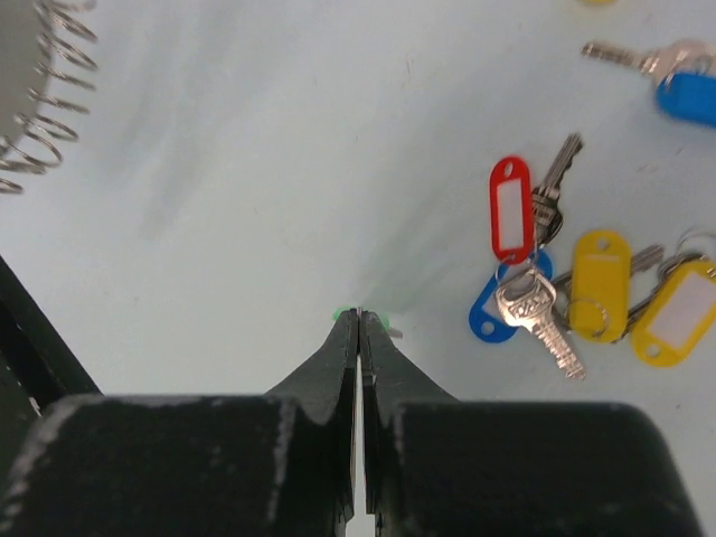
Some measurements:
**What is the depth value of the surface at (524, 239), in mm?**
~190 mm

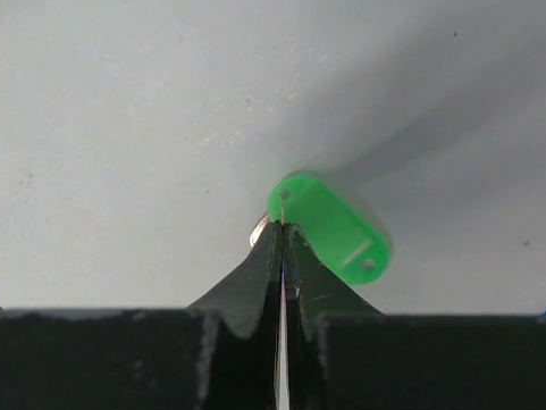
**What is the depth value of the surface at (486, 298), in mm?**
~155 mm

